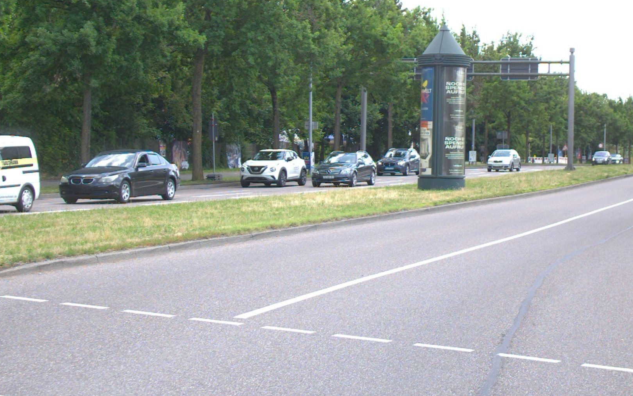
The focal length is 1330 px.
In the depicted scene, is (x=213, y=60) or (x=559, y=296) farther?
(x=213, y=60)

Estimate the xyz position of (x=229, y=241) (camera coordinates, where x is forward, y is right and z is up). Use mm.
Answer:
(19502, -1274, -632)

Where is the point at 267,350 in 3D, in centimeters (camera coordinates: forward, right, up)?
(1009, -37, -114)

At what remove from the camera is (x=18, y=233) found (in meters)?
18.3

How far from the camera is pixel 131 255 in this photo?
16650 millimetres

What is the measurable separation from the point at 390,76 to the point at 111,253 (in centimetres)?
6203

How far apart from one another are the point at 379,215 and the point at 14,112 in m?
28.8

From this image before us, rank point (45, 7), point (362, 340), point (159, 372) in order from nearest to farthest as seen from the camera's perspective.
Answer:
1. point (159, 372)
2. point (362, 340)
3. point (45, 7)

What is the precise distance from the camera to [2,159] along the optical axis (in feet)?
94.7

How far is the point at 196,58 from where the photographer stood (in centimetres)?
6003

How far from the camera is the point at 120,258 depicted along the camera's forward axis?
53.4 feet

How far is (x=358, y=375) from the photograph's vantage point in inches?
356

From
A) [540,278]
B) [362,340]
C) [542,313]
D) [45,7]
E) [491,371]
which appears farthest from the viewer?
[45,7]

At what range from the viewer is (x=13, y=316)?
11.1 meters

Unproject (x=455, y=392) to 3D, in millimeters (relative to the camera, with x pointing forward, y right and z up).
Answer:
(8725, 909, -1258)

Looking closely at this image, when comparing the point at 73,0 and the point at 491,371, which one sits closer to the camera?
the point at 491,371

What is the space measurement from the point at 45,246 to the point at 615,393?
8635mm

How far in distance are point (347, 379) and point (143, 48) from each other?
3954 centimetres

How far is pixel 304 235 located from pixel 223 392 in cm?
1337

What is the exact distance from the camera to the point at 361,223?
25.1 metres

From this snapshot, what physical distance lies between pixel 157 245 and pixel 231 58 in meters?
40.9

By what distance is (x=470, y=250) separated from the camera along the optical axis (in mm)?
20281

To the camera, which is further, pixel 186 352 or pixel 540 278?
pixel 540 278
